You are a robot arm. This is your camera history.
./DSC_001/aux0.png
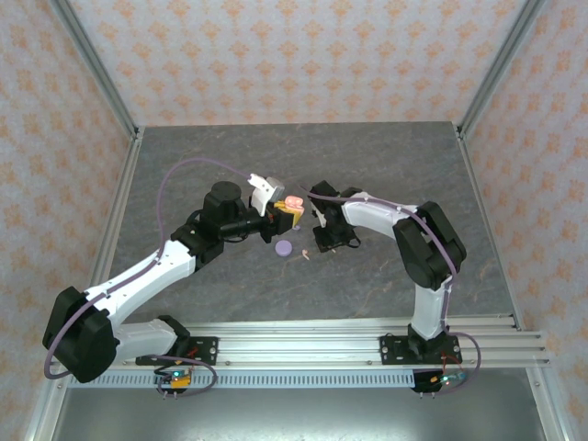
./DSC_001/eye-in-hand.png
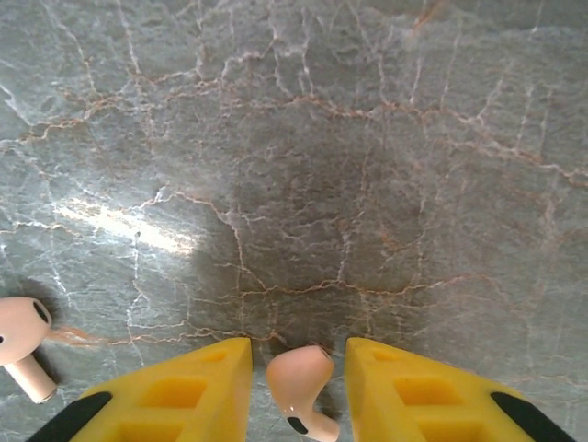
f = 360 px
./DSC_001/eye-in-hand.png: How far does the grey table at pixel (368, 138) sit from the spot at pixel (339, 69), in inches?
0.6 inches.
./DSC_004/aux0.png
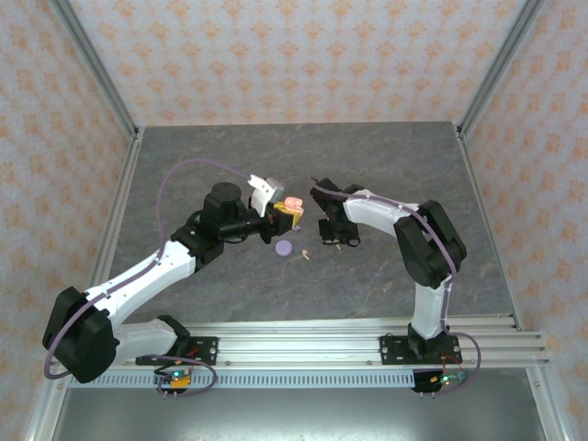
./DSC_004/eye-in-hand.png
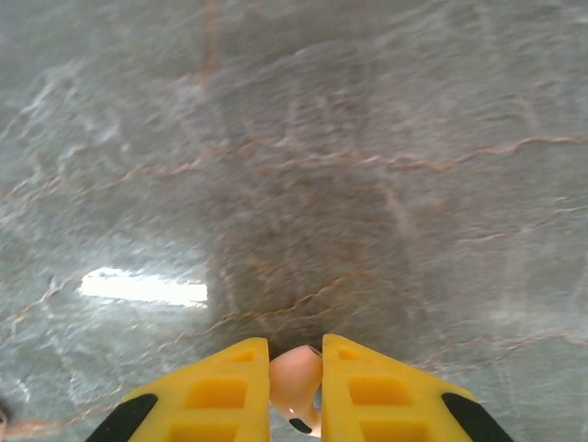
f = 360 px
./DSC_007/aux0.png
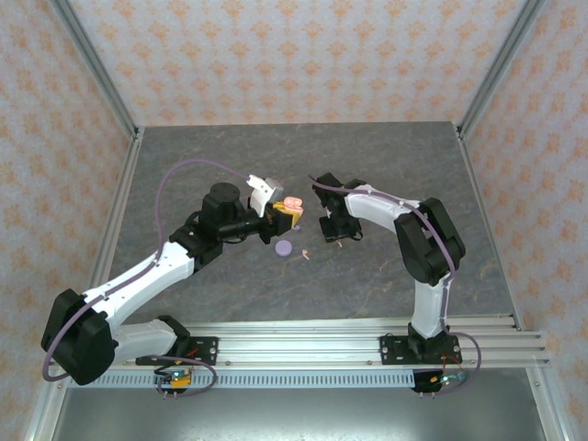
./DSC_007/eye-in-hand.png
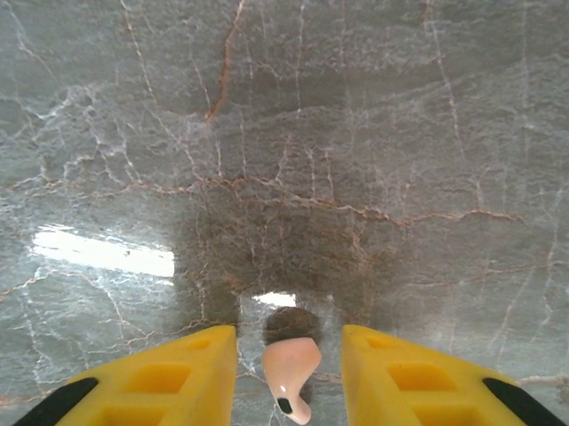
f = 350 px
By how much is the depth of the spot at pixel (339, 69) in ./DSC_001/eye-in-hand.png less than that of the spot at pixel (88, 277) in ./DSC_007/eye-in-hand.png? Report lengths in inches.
0.9 inches.
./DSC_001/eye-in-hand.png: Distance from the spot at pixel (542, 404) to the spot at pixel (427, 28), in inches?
3.8 inches.
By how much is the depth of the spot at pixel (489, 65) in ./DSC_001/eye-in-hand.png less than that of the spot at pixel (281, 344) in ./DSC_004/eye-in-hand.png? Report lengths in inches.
1.1 inches.
